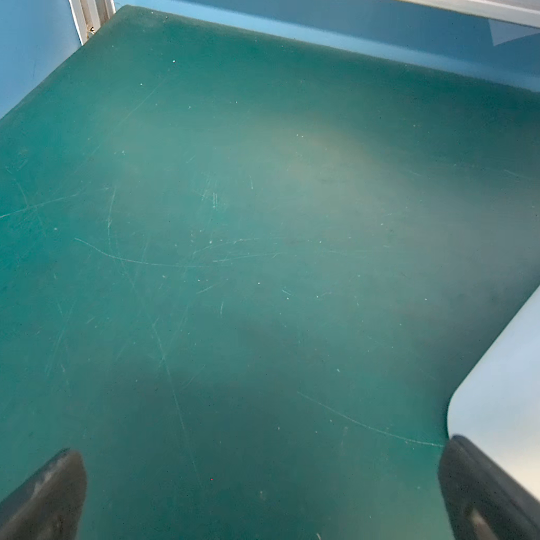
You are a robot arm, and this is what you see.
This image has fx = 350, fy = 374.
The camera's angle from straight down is 33°.
